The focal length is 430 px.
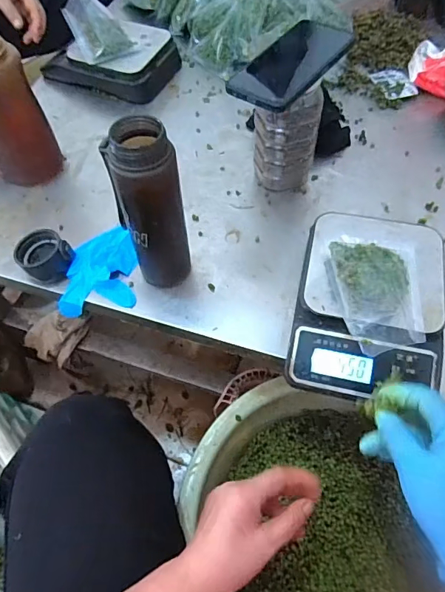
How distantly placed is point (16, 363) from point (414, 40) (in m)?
0.98

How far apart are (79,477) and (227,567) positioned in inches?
6.85

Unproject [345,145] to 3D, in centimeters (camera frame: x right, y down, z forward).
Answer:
(18.8, -23.1, 65.6)

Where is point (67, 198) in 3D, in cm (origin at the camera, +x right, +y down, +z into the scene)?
(-22.5, -14.1, 62.3)

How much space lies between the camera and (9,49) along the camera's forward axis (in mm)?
520

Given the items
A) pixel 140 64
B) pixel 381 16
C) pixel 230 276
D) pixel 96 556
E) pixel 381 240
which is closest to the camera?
pixel 96 556

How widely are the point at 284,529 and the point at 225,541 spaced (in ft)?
0.17

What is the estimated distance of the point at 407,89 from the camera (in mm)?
704

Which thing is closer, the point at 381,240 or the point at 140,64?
the point at 381,240

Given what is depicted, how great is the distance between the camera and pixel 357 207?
0.59m

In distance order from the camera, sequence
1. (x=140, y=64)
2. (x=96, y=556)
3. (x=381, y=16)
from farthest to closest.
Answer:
(x=381, y=16) > (x=140, y=64) > (x=96, y=556)

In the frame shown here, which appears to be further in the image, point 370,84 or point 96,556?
point 370,84

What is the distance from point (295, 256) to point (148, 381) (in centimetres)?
51.4

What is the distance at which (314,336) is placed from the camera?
45.5cm

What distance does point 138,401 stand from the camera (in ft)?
2.98

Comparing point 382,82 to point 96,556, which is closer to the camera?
point 96,556

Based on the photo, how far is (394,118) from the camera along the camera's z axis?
2.267 feet

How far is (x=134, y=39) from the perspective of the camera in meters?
0.74

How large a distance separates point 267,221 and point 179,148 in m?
0.20

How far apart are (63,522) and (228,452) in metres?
0.23

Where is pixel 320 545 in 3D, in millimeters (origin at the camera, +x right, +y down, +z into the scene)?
(116, 297, 509)

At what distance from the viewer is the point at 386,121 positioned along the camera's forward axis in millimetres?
686

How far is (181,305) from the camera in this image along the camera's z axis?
1.692 ft
